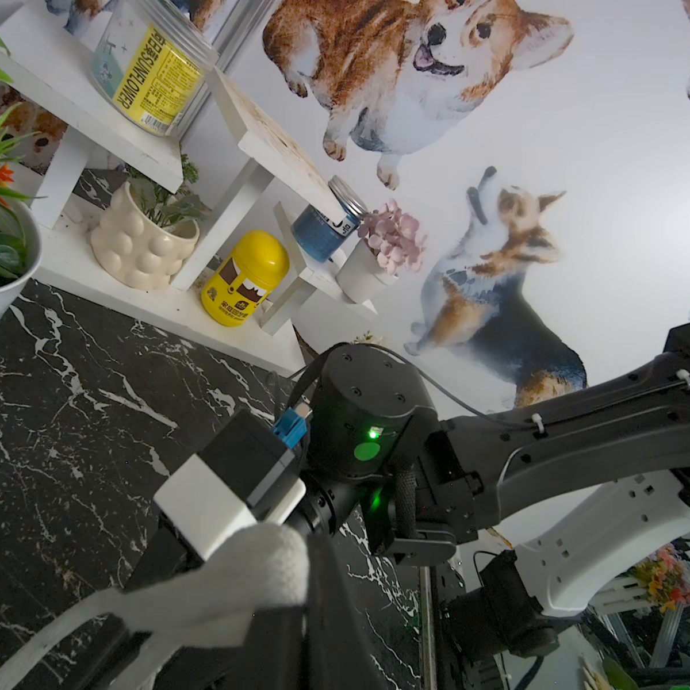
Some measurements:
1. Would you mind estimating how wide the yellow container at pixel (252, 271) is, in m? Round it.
It's about 0.07 m across.
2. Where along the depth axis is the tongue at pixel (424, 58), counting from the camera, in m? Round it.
I'd say 0.58 m.
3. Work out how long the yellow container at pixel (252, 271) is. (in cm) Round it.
I'd put the yellow container at pixel (252, 271) at 13 cm.
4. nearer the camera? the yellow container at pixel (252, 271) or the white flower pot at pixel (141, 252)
It's the white flower pot.
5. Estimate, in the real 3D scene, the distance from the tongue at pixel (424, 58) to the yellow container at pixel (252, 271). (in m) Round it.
Approximately 0.41 m.
